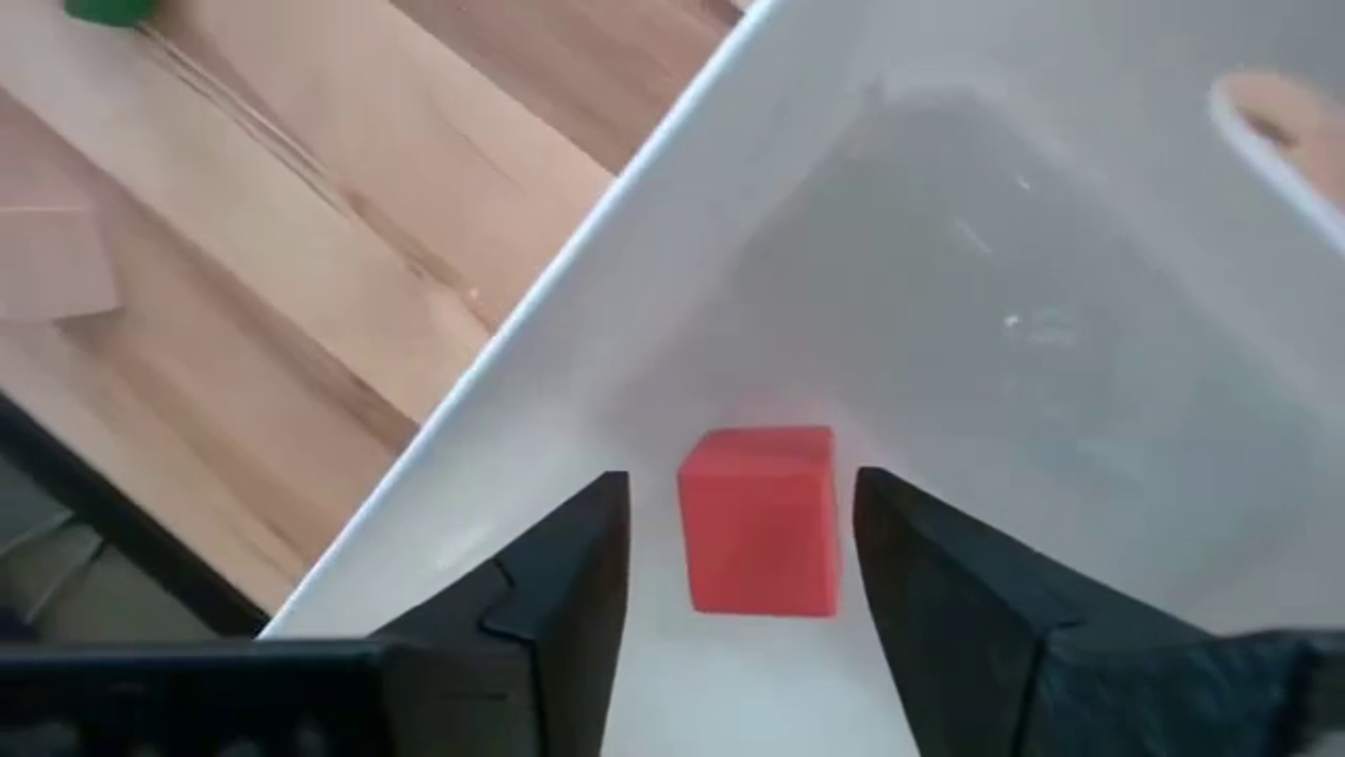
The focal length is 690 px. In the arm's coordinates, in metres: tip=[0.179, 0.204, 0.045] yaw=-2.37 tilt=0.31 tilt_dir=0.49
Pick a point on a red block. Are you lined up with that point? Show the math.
Red block: pixel (753, 476)
Spot straight below the gripper: (766, 472)
Error right in the image ≈ -0.003 m
Error up in the image ≈ -0.001 m
Image right, in the arm's axes = (cos(yaw), sin(yaw)) = (cos(-2.37), sin(-2.37)) = (-0.717, -0.697)
Image up, in the arm's axes = (-sin(yaw), cos(yaw)) = (0.697, -0.717)
Move = error right × image right + error up × image up = -0.003 × (-0.717, -0.697) + (-0.001) × (0.697, -0.717) = (0.001, 0.003) m
New position = tip + move = (0.179, 0.204) + (0.001, 0.003) = (0.180, 0.207) m
Distance to move = √(0.001² + 0.003²) = 0.003 m
Lined up (within 0.02 m)? 0.003 < 0.02, so yes
